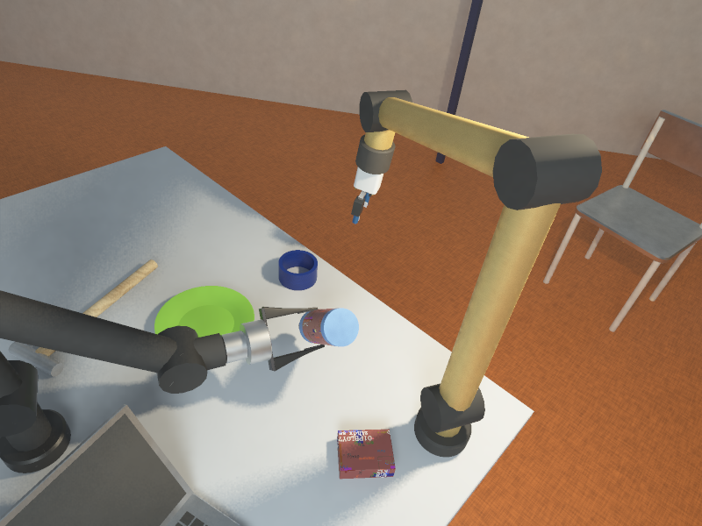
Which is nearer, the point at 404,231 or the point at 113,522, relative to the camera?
the point at 113,522

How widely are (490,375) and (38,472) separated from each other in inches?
65.40

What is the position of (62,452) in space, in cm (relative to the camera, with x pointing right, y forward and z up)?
(-47.7, 80.8, -31.4)

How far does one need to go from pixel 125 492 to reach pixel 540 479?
4.878ft

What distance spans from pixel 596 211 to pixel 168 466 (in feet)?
6.855

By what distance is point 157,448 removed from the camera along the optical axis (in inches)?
28.72

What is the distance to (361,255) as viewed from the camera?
100.24 inches

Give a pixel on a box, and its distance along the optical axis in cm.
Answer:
(365, 454), 82.9 cm

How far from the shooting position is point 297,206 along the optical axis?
2.826 meters

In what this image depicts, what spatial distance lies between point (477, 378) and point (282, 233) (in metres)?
0.722

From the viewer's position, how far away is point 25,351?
0.927 m

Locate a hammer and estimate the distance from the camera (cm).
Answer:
(95, 309), 102.2 cm

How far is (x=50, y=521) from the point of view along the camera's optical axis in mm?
611

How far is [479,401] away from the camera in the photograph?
2.681 ft

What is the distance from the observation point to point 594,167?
20.29 inches

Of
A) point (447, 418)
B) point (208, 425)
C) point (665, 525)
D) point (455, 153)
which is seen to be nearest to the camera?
point (455, 153)

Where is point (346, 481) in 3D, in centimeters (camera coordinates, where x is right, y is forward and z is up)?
(-0.8, 82.1, -36.8)

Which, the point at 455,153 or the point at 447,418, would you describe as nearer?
the point at 455,153

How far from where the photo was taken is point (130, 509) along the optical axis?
0.692 metres

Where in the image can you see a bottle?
(329,327)
